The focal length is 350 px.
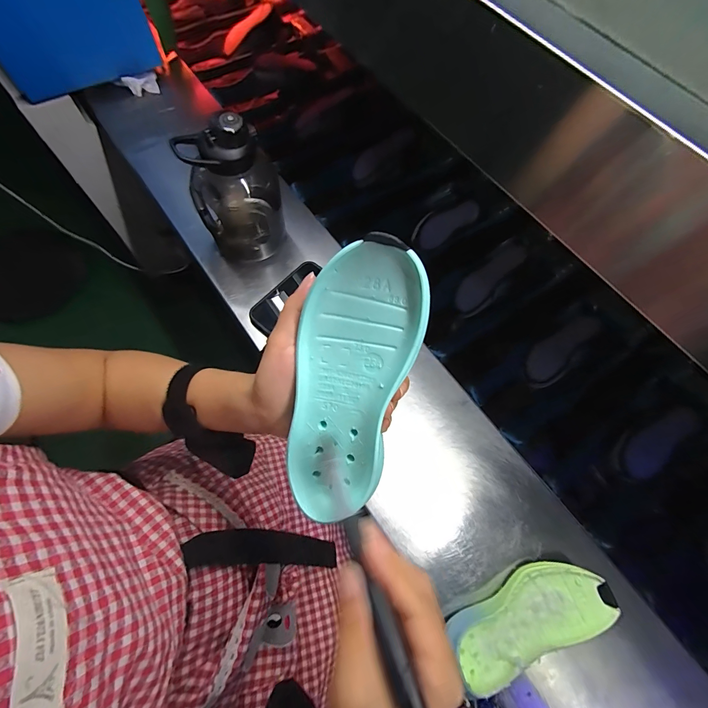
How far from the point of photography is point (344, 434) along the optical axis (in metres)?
0.249

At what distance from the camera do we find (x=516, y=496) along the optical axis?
515 millimetres

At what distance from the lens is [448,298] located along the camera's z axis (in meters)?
0.694

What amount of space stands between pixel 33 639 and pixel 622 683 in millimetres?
633

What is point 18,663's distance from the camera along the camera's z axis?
0.146 meters

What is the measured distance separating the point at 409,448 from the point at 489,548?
17.0 centimetres

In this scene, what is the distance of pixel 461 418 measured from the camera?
0.552 meters

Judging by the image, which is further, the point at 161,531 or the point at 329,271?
the point at 161,531

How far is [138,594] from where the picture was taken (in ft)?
0.755

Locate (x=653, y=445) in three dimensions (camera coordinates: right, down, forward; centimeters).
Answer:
(48.4, 14.8, 55.9)

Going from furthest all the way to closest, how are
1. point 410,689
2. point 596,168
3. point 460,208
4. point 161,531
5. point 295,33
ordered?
point 295,33
point 460,208
point 596,168
point 161,531
point 410,689

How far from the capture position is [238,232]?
627 mm

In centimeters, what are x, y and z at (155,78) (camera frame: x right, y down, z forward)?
(-46.9, -65.1, 81.9)

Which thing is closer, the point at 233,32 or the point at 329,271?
the point at 329,271

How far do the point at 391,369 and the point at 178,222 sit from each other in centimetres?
62.8

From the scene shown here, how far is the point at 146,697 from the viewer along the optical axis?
0.227m

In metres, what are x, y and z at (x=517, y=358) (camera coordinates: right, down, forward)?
(0.308, 0.009, 0.653)

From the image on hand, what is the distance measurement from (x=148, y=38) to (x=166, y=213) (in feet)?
1.933

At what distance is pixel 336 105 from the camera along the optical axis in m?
0.830

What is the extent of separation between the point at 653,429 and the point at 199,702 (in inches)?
27.65

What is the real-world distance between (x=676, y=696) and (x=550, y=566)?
0.677 feet

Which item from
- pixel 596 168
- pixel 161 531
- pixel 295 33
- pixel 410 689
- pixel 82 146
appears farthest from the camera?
pixel 295 33

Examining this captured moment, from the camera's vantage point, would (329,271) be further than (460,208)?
No
